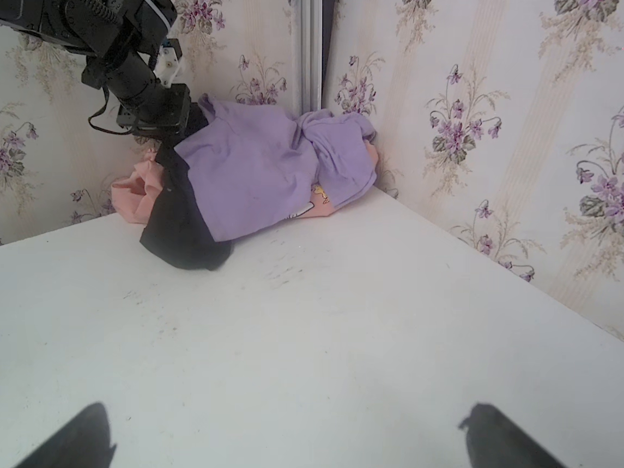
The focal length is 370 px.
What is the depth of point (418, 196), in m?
0.61
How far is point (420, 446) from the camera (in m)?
0.30
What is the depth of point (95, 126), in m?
0.62
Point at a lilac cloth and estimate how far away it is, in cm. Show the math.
Position in the image: (258, 157)
Opposite edges: (188, 176), (369, 121)
Apparent size = sqrt((369 - 188)^2 + (176 - 121)^2) = 189 px
Actual size: about 33.1 cm
Distance = focal length * actual size / apparent size = 370 * 33.1 / 189 = 64.8 cm
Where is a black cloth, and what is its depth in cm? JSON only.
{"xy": [175, 237], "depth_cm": 51.4}
